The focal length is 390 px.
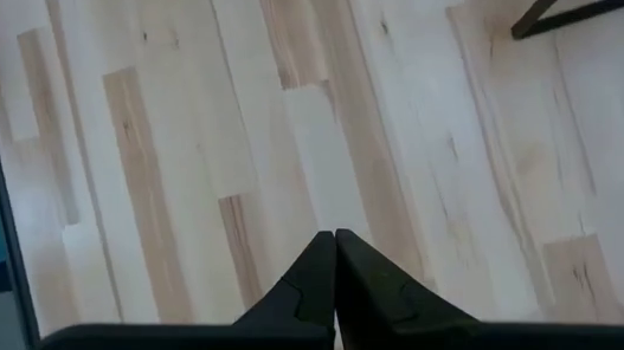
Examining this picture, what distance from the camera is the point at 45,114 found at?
0.395 metres

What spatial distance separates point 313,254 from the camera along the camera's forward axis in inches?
3.44

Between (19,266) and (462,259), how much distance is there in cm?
44.9

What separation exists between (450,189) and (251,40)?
227 mm

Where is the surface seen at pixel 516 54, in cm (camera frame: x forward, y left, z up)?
(33.0, -17.1, 10.1)

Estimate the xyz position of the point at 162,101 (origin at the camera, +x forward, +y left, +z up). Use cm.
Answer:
(37.6, 14.8, 7.3)

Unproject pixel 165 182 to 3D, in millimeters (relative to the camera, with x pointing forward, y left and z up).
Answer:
(374, 145, -8)

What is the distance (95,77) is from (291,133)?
0.709 ft

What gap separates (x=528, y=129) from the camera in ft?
1.073

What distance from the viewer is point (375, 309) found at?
6.5 centimetres

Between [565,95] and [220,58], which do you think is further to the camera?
[220,58]

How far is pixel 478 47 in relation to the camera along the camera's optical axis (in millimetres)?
334

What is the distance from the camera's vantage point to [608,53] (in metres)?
0.320

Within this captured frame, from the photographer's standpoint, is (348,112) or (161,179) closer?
(348,112)

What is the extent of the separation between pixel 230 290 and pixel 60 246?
19.1cm

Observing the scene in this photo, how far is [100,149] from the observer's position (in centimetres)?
38.5

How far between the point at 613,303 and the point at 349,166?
9.42 inches

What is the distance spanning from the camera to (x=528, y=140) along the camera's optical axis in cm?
32.7

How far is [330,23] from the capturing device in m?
0.353

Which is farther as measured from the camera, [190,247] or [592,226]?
[190,247]

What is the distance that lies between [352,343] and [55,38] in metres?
0.458
